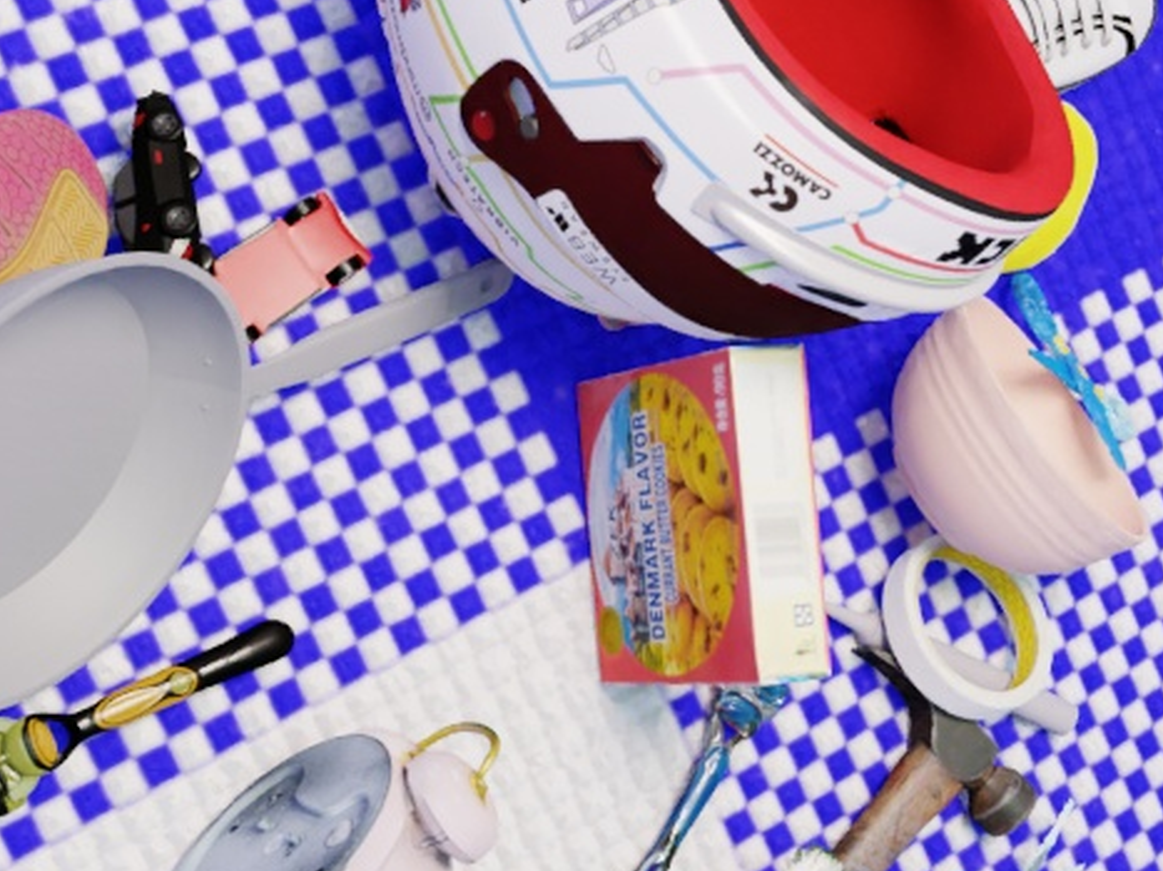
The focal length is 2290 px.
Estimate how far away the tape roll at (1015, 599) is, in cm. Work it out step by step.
Edges: (964, 552), (964, 718)
Physical span ≈ 8.2 cm
Span in the image = 718 − 552 = 166 px
Depth = focal length × physical span ÷ span in the image = 2290 × 8.2 ÷ 166 = 113.1 cm
